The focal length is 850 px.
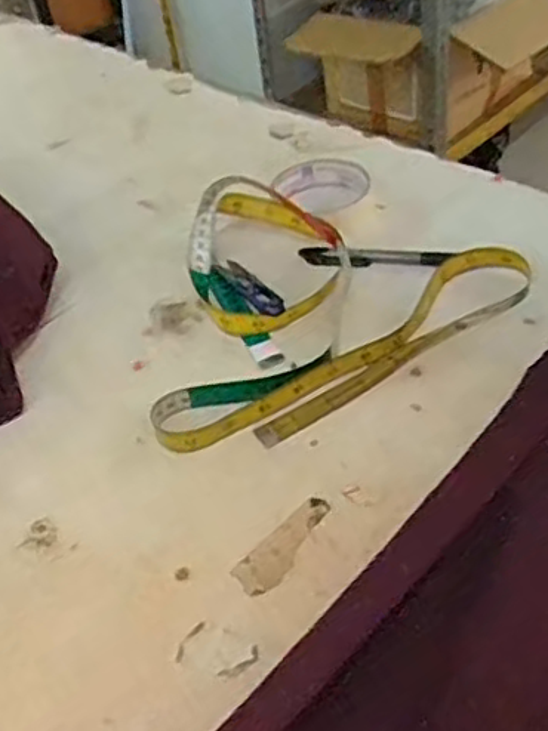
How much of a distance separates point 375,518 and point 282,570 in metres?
0.059

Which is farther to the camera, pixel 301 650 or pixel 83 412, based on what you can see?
pixel 83 412

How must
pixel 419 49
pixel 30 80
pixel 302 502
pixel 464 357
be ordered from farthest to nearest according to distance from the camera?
pixel 419 49
pixel 30 80
pixel 464 357
pixel 302 502

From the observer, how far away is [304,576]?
454 mm

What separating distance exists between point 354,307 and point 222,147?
27.9 cm

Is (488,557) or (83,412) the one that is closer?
(488,557)

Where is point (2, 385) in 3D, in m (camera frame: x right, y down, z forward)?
(-0.179, 0.013, 0.575)

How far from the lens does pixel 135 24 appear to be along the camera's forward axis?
2.183 m

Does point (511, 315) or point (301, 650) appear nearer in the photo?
point (301, 650)

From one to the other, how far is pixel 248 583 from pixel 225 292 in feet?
0.815

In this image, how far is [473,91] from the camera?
173.0cm

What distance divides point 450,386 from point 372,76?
1.433m

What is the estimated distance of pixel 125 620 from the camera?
17.94 inches

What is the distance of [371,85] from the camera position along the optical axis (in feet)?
5.989

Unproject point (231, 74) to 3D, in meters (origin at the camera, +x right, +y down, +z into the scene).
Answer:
(-0.100, -0.701, 2.032)

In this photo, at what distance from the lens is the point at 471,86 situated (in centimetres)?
171.8

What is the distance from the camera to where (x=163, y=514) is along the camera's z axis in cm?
49.7

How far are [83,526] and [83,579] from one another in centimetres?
3.4

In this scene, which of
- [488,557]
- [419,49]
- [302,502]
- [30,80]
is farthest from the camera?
[419,49]

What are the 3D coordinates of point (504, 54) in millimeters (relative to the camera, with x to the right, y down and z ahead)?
(533, -722, 1923)

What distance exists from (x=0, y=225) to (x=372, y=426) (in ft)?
1.106

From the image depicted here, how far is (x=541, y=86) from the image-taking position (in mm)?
2011

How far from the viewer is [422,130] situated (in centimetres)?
180.8
